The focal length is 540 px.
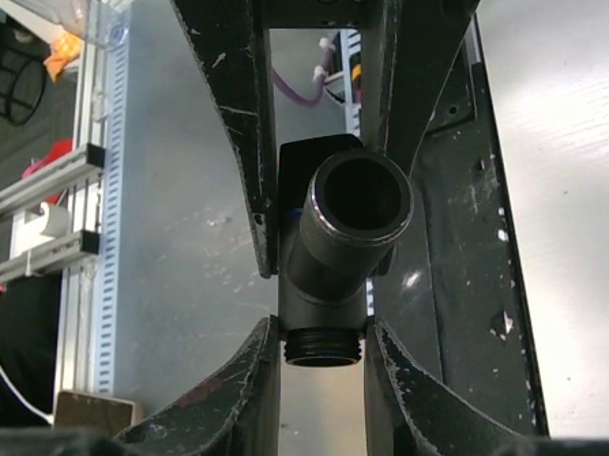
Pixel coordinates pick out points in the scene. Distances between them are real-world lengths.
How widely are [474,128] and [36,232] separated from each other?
0.635 metres

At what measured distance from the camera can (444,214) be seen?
0.413 metres

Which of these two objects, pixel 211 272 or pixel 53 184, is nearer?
pixel 211 272

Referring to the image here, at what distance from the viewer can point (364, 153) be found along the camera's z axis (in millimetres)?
102

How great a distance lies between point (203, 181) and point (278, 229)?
0.468m

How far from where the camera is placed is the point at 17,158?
2762 mm

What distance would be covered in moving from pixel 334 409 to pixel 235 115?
14.06 inches

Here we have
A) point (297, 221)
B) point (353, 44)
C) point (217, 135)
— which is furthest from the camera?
point (217, 135)

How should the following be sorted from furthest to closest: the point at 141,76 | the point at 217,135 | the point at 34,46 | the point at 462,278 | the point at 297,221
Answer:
the point at 34,46 → the point at 141,76 → the point at 217,135 → the point at 462,278 → the point at 297,221

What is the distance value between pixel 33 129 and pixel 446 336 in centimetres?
278.4

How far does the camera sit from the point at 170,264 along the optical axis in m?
0.601

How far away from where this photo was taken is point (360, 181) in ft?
0.341

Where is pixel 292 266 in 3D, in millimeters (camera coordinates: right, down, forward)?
(-3, 9, 127)

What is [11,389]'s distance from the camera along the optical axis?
2.474 feet

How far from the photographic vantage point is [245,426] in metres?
0.076

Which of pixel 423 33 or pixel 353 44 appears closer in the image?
pixel 423 33

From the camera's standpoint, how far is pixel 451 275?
397 millimetres

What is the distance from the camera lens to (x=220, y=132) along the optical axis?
60.0cm

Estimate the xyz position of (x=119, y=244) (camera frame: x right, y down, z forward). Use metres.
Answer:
(-0.226, 0.021, 0.670)

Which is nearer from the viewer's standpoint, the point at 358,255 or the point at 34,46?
the point at 358,255

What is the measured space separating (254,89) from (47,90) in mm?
2945

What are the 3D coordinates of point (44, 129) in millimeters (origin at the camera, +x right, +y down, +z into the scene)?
(-1232, -463, 2634)
